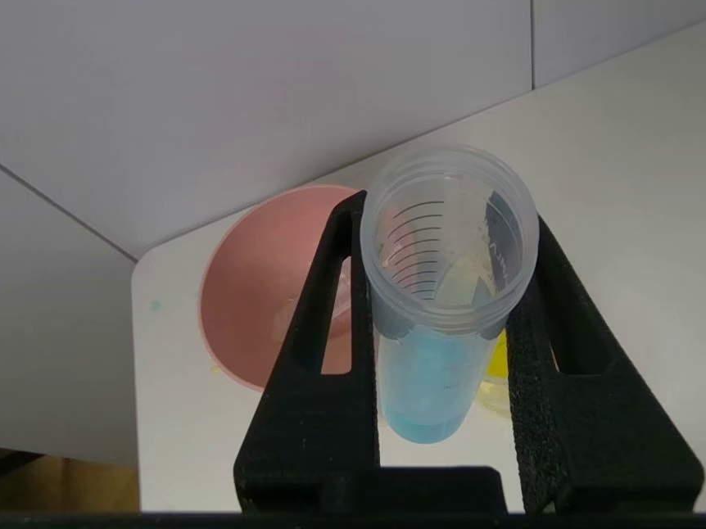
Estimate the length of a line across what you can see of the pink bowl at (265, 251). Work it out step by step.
True span ~ 13.6 cm
Edges: (218, 364), (301, 187)
Span in the image = sqrt((301 - 218)**2 + (364 - 187)**2) = 195 px
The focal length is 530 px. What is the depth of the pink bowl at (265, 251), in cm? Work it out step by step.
Depth = focal length * true span / span in the image = 530 * 13.6 / 195 = 37.0 cm
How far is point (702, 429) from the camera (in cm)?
32.0
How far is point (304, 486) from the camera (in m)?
0.065
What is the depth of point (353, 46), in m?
0.375
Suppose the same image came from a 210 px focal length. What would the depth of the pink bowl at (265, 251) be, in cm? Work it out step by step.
Depth = focal length * true span / span in the image = 210 * 13.6 / 195 = 14.6 cm
